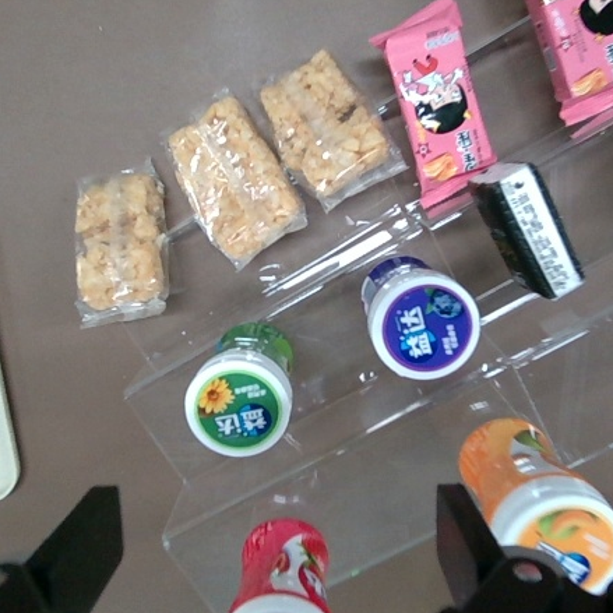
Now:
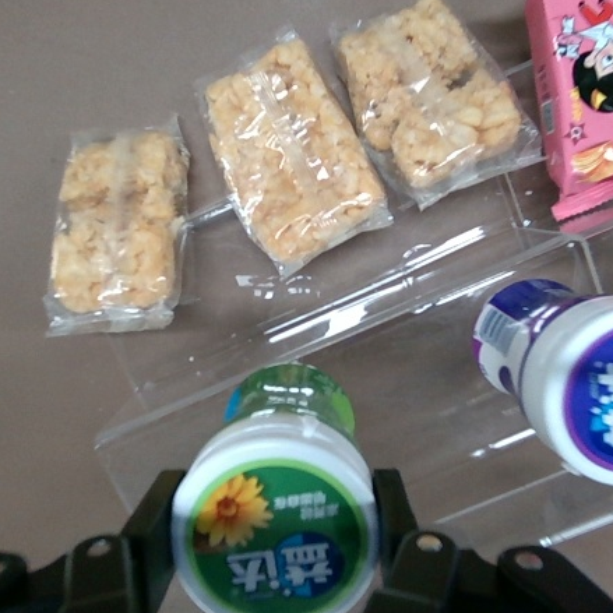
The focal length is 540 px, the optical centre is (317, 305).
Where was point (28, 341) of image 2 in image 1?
[66, 333]
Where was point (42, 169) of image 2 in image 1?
[58, 207]
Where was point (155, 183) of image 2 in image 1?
[141, 213]
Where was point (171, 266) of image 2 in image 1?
[159, 270]
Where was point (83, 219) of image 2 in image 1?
[94, 244]
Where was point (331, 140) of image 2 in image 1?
[258, 171]
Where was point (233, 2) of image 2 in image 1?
[180, 68]
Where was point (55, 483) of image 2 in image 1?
[99, 433]
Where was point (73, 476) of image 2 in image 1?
[111, 426]
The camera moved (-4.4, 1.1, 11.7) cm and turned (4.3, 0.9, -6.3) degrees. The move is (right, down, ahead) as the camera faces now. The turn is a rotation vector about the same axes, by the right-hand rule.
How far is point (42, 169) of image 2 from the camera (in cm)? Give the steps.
Same point in image 1: (58, 207)
Lens distortion: small
Without the rotation = (58, 207) rotated by (-4.3, -0.9, 6.3) degrees = (61, 220)
Shift in y = 220 − 169 = 51 px
Pixels from centre = 220 − 305 = -85 px
Depth = (focal length × move down − pixels from centre × move ahead) / shift = (540 × 1.1 − (-85) × 11.7) / 51 = (594 − (-994.5)) / 51 = 1588.5 / 51 = 31.1 cm
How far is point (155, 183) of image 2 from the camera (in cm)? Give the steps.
Same point in image 1: (141, 213)
Lens distortion: small
Without the rotation = (141, 213) rotated by (-4.3, -0.9, 6.3) degrees = (143, 235)
Shift in y = 235 − 183 = 52 px
Pixels from centre = 235 − 305 = -70 px
Depth = (focal length × move down − pixels from centre × move ahead) / shift = (540 × 1.1 − (-70) × 11.7) / 52 = (594 − (-819)) / 52 = 1413 / 52 = 27.2 cm
